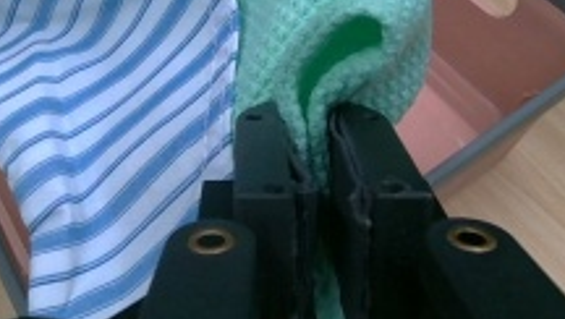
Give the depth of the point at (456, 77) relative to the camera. 34.3 centimeters
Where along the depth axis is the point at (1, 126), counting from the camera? 11.9 centimeters
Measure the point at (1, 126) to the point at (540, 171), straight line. 28.5 centimeters
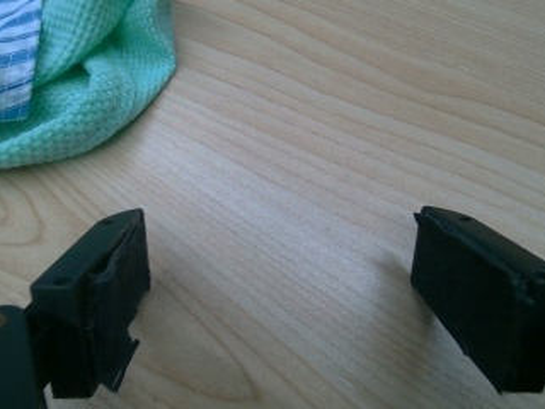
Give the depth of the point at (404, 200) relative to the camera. 12.0 centimeters
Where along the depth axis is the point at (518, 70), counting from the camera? 15.2 centimeters
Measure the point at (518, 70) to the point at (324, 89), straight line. 7.9 centimeters
